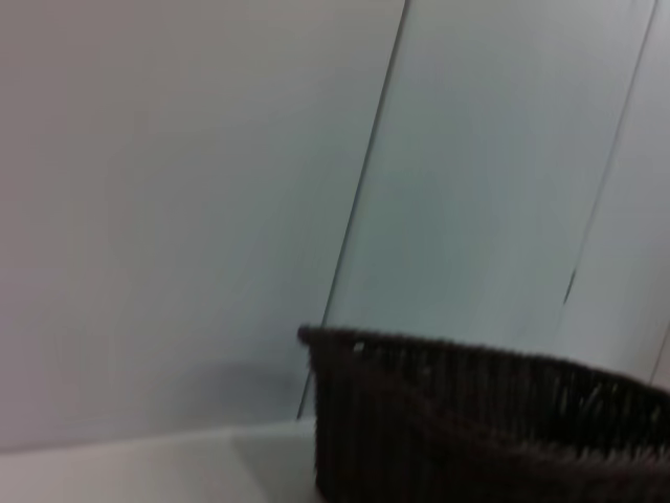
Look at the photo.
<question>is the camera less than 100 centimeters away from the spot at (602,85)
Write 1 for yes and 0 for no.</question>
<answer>1</answer>
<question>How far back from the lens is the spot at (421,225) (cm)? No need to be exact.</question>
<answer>roughly 60 centimeters</answer>
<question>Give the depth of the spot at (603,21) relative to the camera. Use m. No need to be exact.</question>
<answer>roughly 0.66 meters</answer>
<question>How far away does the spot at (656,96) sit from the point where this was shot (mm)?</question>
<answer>roughly 775 millimeters</answer>
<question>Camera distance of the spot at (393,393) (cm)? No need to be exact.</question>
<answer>roughly 38 centimeters</answer>
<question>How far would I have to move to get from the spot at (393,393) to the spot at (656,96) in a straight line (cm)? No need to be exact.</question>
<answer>roughly 60 centimeters</answer>
